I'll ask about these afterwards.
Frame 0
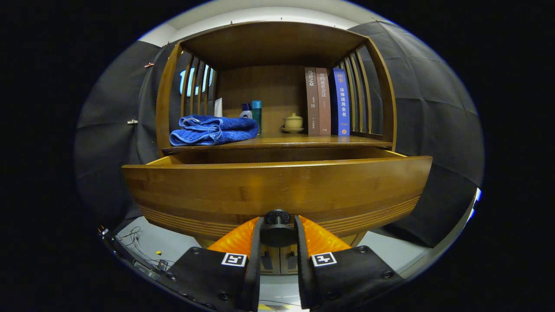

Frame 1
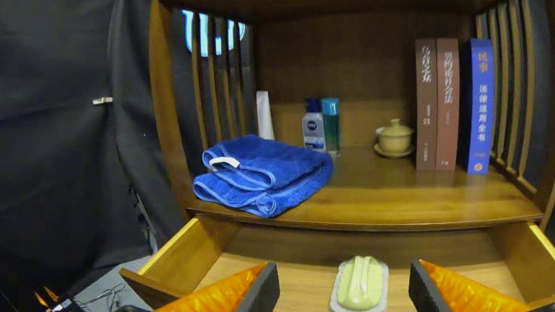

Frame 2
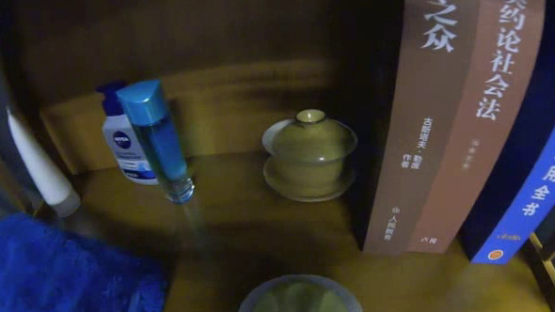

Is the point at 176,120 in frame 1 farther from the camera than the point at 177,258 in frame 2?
yes
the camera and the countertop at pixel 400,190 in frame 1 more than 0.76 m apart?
no
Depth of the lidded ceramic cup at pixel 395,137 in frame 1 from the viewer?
approx. 0.501 m
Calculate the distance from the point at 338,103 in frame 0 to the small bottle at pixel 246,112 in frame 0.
approx. 0.331 m
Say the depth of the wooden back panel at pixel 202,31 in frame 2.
approx. 0.270 m
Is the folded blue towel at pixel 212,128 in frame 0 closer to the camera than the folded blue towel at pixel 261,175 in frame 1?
yes
